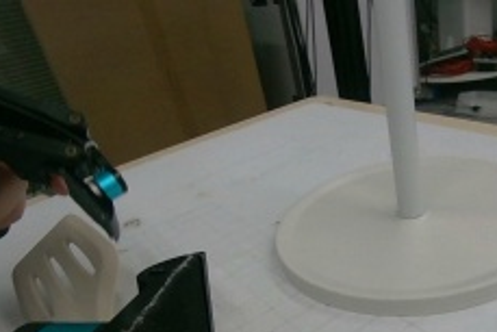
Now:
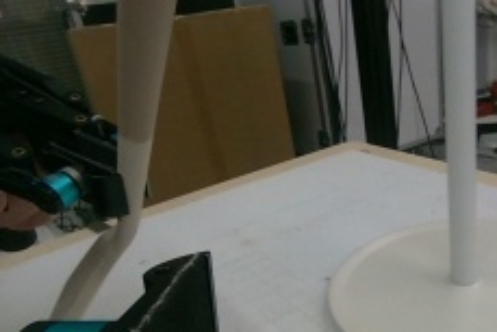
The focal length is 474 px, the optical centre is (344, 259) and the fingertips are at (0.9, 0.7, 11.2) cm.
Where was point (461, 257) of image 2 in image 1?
[406, 192]
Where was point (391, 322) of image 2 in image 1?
[336, 257]
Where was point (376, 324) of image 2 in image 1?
[321, 259]
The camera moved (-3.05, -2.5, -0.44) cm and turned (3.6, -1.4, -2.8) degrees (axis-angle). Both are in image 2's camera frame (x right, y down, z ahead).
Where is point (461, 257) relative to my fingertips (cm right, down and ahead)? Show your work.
Match in image 1: (406, 192)
Lens distortion: small
Without the rotation = (406, 192) rotated by (-3.6, 1.4, 2.8) degrees = (420, 225)
Parallax in x = 420 − 461 = -41 px
Pixels from centre = 420 − 344 = 76 px
Depth = (focal length × move right − pixels from centre × move ahead) / parallax = (474 × (-3.05) − 76 × (-0.44)) / (-41) = (-1445.7 − (-33.44)) / (-41) = -1412.26 / (-41) = 34.4 cm
Right of the camera = (x − centre x) × depth / focal length = (461 − 344) × 34.4 / 474 = 8.5 cm
Down from the camera = (y − centre y) × depth / focal length = (257 − 259) × 34.4 / 474 = -0.1 cm
Offset = (right, down, depth) − fingertips = (8.5, -0.1, 34.4) − (0.9, 0.7, 11.2) = (7.6, -0.8, 23.2) cm
Between the fingers? no
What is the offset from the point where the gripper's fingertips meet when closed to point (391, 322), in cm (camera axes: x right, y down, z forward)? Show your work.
Match in image 1: (336, 257)
Lens distortion: small
Without the rotation = (336, 257) rotated by (-3.6, 1.4, 2.8) degrees = (347, 287)
Parallax in x = 347 − 391 = -44 px
Pixels from centre = 347 − 344 = 3 px
Depth = (focal length × move right − pixels from centre × move ahead) / parallax = (474 × (-3.05) − 3 × (-0.44)) / (-44) = (-1445.7 − (-1.32)) / (-44) = -1444.38 / (-44) = 32.8 cm
Right of the camera = (x − centre x) × depth / focal length = (391 − 344) × 32.8 / 474 = 3.3 cm
Down from the camera = (y − centre y) × depth / focal length = (322 − 259) × 32.8 / 474 = 4.4 cm
Offset = (right, down, depth) − fingertips = (3.3, 4.4, 32.8) − (0.9, 0.7, 11.2) = (2.4, 3.7, 21.6) cm
Between the fingers? no
